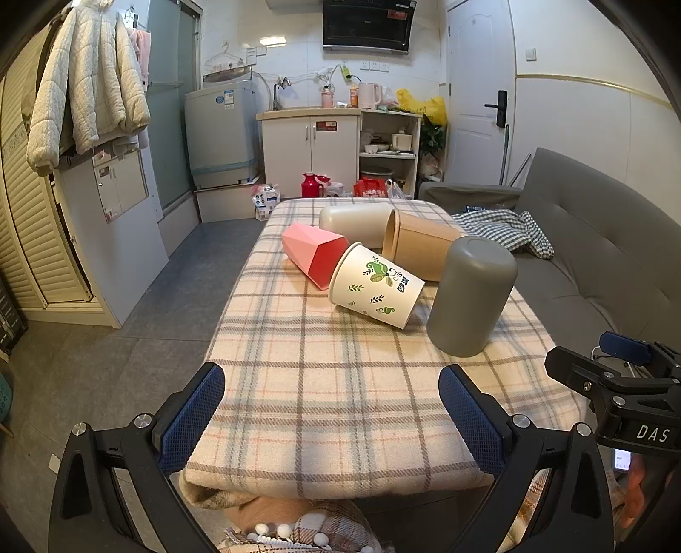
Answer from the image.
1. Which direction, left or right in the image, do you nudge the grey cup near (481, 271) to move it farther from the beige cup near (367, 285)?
Right.
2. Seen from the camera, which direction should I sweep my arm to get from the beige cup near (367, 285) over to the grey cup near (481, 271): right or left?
Right.
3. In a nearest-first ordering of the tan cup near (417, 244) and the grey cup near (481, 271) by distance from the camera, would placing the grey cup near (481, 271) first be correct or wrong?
Correct.
